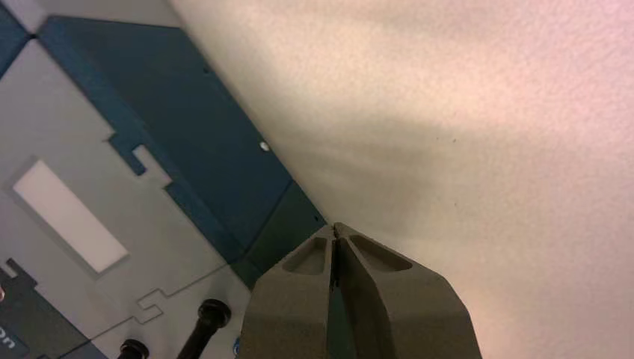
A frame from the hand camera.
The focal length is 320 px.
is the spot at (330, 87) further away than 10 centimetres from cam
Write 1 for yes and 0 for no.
1
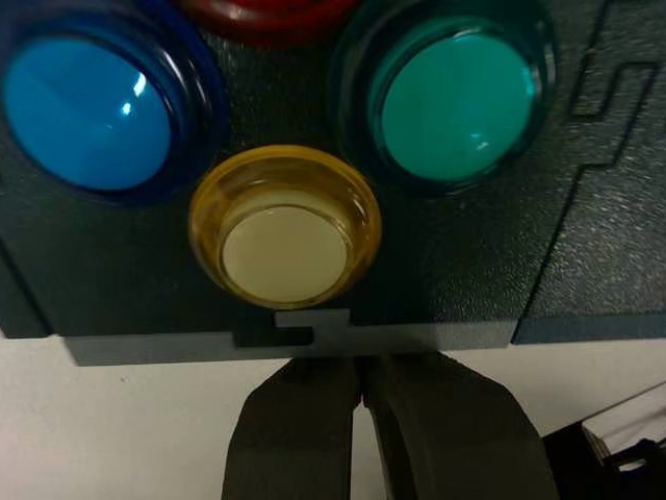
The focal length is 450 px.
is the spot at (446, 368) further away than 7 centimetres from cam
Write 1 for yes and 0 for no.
1
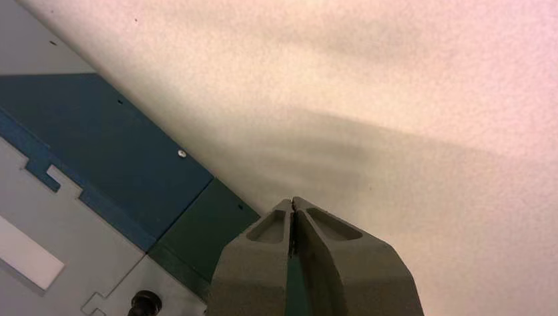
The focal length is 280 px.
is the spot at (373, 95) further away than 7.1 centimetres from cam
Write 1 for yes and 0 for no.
1
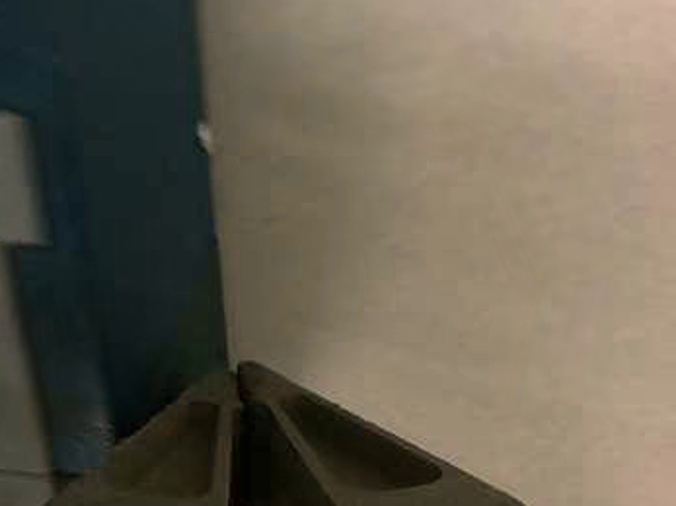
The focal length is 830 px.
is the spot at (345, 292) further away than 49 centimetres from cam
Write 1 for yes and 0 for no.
0
